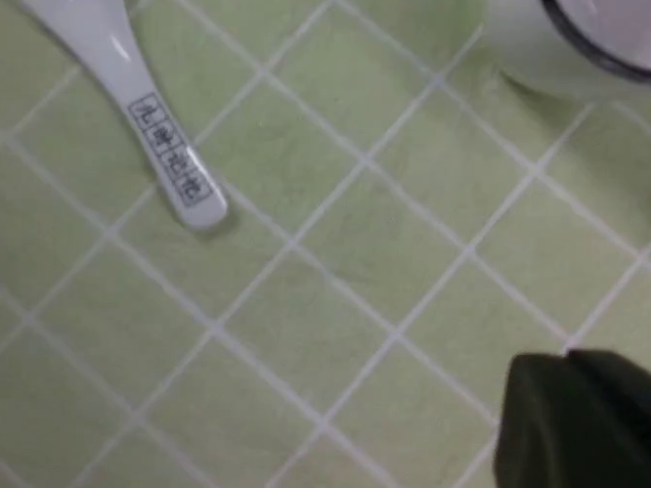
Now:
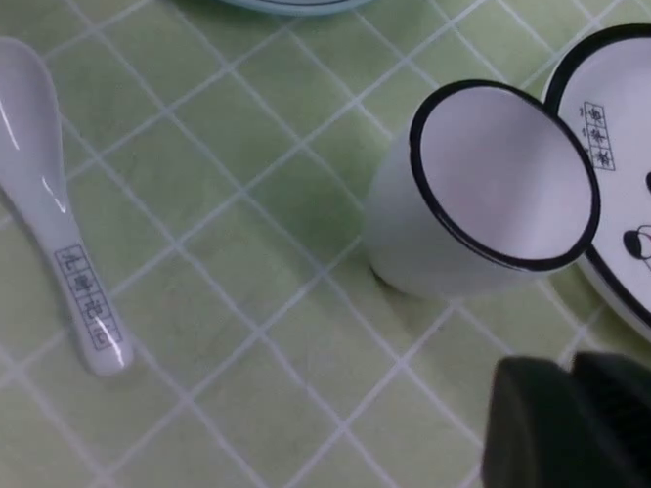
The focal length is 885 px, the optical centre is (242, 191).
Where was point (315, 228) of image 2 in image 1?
[423, 25]
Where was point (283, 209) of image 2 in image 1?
[384, 8]
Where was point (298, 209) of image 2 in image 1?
[402, 5]
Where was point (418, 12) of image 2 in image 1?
out of view
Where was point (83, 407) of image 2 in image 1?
[184, 265]
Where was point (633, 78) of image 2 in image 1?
out of view
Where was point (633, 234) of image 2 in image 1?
out of view
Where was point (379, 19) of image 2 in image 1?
out of view
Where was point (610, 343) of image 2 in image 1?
out of view
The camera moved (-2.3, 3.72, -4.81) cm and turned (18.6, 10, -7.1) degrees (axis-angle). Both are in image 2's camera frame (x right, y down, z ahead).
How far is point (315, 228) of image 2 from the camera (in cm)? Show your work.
Same point in image 1: (423, 25)
Lens distortion: small
With the camera's turn undone = (423, 25) rotated by (-18.6, -10, 7.1) degrees = (266, 329)
Shift in y = 329 - 228 = 101 px
Pixels from centre = 329 - 191 = 138 px
Depth = (focal length × move down - pixels from centre × move ahead) / shift = (885 × 3.72 - 138 × (-4.81)) / 101 = (3292.2 - (-663.78)) / 101 = 3955.98 / 101 = 39.2 cm
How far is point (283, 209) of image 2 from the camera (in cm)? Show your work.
Same point in image 1: (384, 8)
Lens distortion: small
With the camera's turn undone = (384, 8) rotated by (-18.6, -10, 7.1) degrees = (230, 308)
Shift in y = 308 - 209 = 99 px
Pixels from centre = 308 - 191 = 117 px
Depth = (focal length × move down - pixels from centre × move ahead) / shift = (885 × 3.72 - 117 × (-4.81)) / 99 = (3292.2 - (-562.77)) / 99 = 3854.97 / 99 = 38.9 cm
